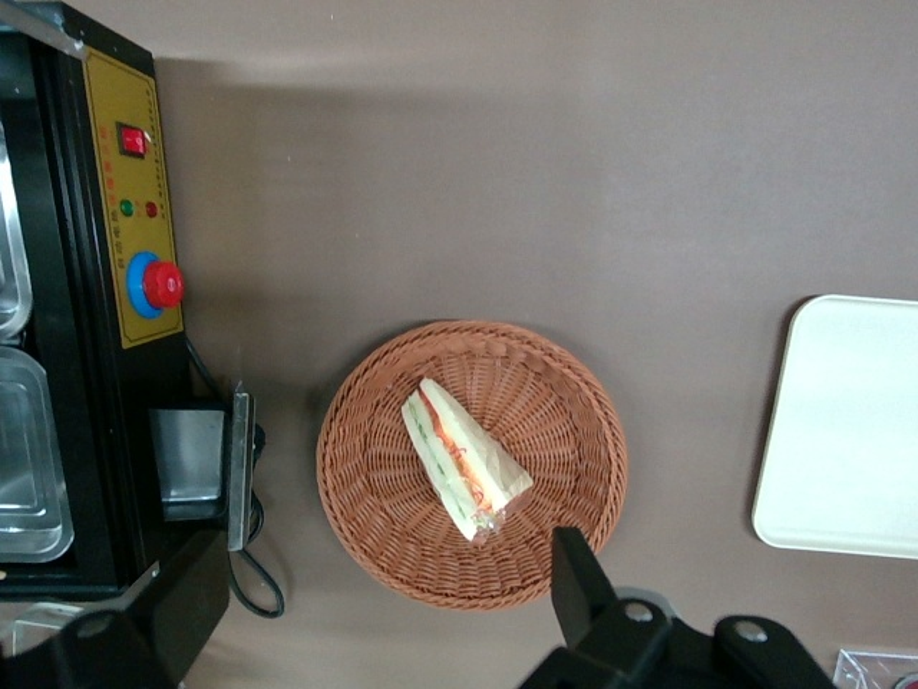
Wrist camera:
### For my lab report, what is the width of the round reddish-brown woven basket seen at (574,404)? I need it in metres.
about 0.289 m

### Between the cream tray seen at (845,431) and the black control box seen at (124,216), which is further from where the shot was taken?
the cream tray

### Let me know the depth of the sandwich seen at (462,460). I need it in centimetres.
about 48.2 cm

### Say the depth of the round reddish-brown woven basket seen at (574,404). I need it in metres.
about 0.537 m

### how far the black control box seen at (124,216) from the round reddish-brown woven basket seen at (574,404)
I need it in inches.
about 16.8 in

